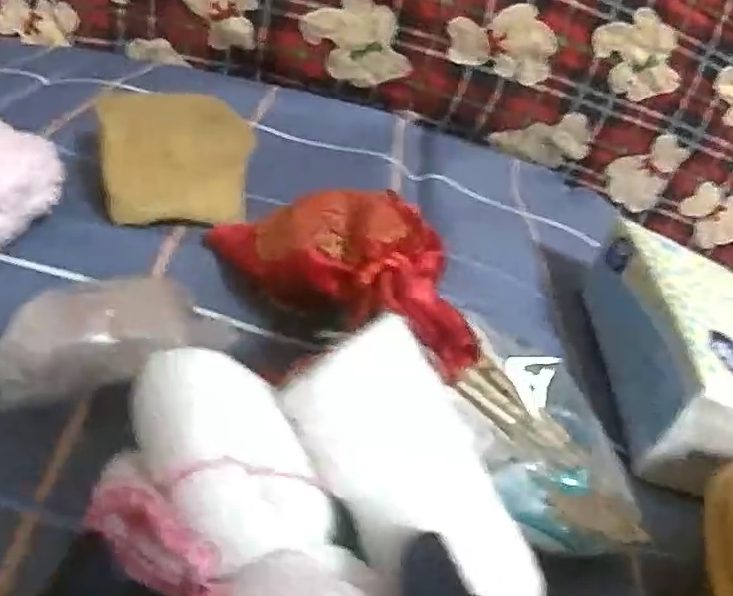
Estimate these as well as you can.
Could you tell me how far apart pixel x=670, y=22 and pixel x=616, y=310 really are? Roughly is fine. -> approx. 25 cm
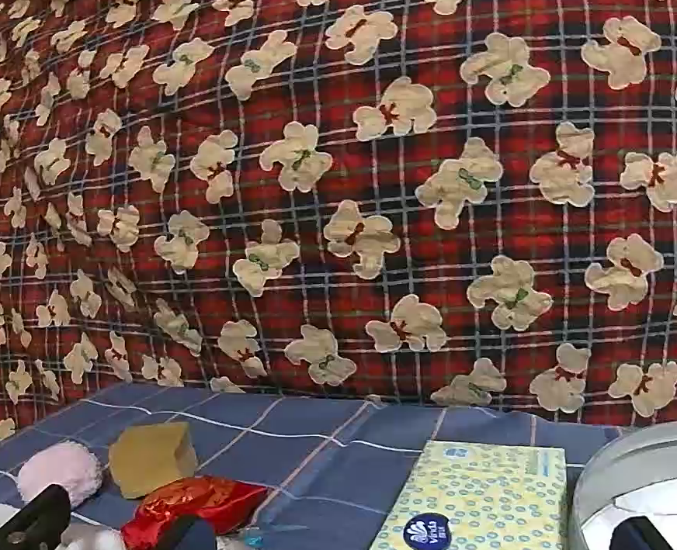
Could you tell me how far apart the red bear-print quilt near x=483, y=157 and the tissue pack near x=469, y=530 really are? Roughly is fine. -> approx. 31 cm
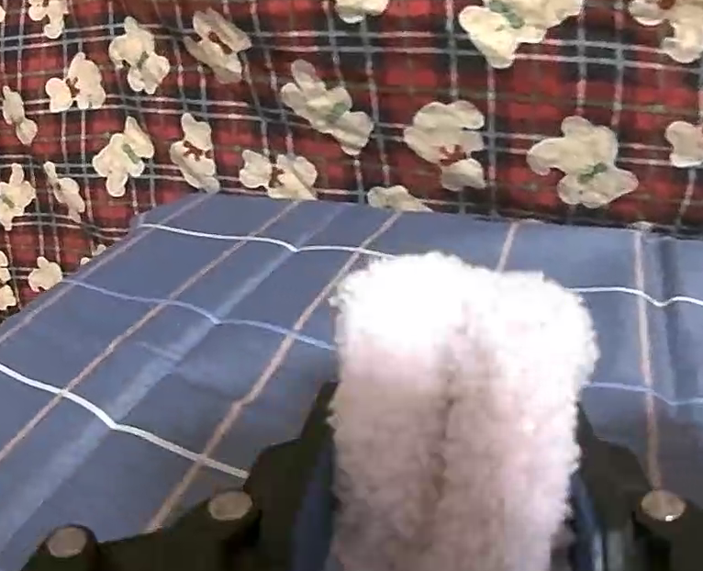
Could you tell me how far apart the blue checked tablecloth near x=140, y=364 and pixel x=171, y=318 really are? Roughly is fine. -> approx. 4 cm
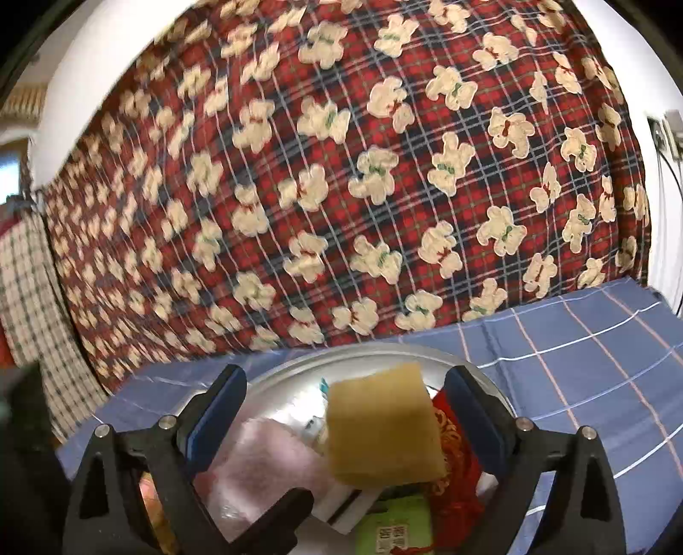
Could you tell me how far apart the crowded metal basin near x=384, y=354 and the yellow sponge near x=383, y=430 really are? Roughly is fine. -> approx. 13 cm
